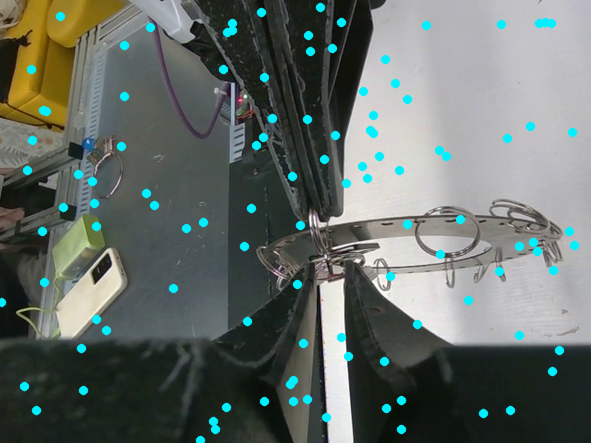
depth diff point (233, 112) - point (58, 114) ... -167 centimetres
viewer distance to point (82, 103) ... 86 centimetres
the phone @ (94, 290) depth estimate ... 67 centimetres
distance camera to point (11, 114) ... 226 centimetres
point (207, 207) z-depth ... 58 centimetres
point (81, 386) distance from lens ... 3 centimetres
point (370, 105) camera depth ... 46 centimetres
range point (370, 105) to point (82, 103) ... 66 centimetres
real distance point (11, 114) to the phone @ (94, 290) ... 209 centimetres
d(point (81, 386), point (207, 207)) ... 55 centimetres
